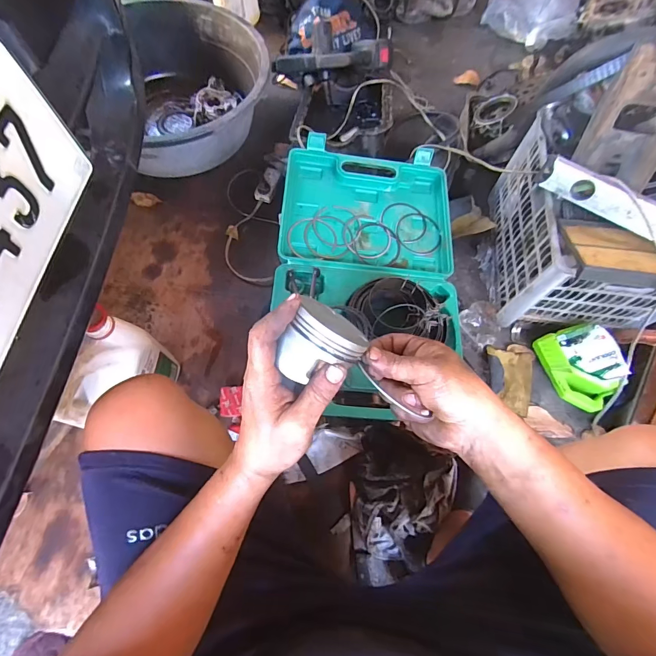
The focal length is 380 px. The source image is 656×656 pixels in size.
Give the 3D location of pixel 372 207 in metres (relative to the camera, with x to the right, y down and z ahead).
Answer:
(0.074, -0.200, 0.632)

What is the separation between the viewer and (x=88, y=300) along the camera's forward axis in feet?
1.470

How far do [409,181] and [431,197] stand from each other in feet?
0.155

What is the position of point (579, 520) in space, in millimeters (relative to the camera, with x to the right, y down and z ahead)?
(183, 141, 277)

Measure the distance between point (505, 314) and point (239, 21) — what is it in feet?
3.439

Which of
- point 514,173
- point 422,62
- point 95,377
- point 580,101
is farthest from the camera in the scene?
point 422,62

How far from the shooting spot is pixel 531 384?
2.733ft

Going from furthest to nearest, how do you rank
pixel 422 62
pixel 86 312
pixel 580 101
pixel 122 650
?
pixel 422 62, pixel 580 101, pixel 86 312, pixel 122 650

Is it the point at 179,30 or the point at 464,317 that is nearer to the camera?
the point at 464,317

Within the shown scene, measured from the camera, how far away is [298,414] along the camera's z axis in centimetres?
28.7

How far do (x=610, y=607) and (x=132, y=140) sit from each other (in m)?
0.732

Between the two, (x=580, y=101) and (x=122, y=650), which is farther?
(x=580, y=101)

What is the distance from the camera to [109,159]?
0.527 metres

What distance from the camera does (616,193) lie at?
2.153 feet

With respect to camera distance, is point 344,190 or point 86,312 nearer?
point 86,312

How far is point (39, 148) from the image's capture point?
34.6 cm

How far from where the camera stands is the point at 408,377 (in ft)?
1.023

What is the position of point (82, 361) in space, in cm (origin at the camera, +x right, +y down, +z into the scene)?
(-37.3, 5.0, 57.6)

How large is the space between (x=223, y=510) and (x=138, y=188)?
0.980 m

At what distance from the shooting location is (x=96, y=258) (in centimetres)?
46.5

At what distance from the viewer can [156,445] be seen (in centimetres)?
37.2

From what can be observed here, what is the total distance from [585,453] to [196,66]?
4.574 ft

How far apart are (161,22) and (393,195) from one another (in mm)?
974
